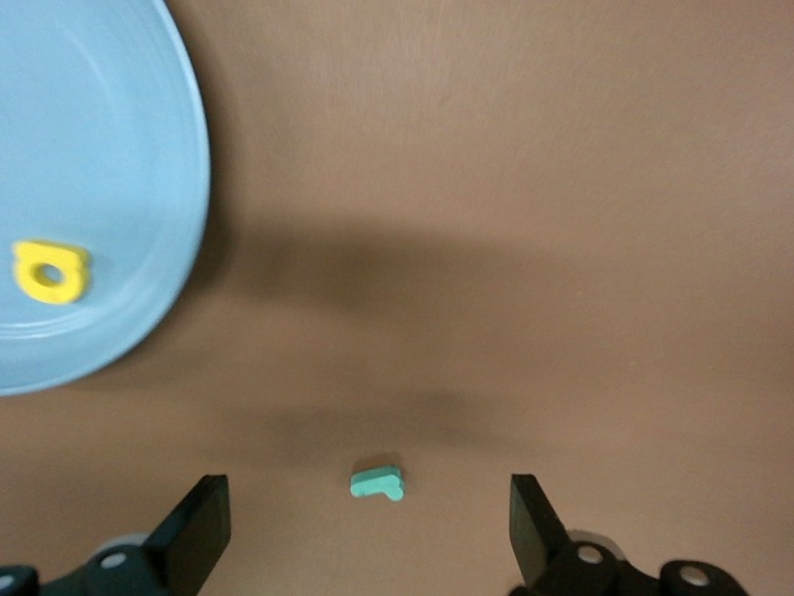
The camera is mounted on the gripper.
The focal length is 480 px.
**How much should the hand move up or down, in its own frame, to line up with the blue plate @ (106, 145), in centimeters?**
The gripper should go 12 cm up.

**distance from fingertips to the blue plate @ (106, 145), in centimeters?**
Something like 16 cm.

